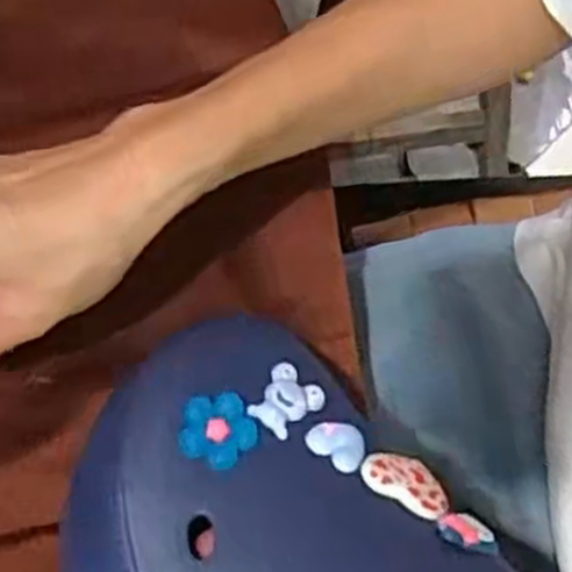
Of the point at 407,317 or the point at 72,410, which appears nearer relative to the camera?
the point at 72,410

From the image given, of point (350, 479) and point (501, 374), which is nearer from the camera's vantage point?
point (350, 479)

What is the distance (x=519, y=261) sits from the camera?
509 millimetres

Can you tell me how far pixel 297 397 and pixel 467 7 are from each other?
0.570 ft

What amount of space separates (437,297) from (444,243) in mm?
61

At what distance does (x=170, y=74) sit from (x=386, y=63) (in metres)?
0.134

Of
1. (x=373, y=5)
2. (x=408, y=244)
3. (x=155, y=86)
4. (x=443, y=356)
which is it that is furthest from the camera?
(x=408, y=244)

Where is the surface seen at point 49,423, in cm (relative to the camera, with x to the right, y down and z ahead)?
(-9.3, 5.3, 37.2)

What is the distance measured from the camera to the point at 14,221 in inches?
12.20

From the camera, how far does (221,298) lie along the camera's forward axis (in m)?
0.396

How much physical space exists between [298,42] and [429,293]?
0.201 m

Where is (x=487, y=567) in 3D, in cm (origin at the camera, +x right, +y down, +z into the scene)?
(5.8, 8.1, 28.2)

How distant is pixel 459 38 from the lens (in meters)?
0.365

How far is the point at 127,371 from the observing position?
1.240 ft

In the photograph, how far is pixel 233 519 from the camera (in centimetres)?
29.3

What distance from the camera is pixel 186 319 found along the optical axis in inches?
15.45

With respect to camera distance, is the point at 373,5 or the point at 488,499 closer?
the point at 373,5

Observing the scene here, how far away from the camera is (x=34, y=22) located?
44.1 centimetres

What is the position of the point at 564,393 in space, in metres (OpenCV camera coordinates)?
(0.134, 0.051, 0.458)

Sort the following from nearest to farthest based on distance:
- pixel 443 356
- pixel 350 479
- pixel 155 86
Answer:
pixel 350 479
pixel 155 86
pixel 443 356

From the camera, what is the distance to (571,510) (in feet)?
1.435

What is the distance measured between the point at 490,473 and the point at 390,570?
0.205m

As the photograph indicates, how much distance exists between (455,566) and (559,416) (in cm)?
19.3
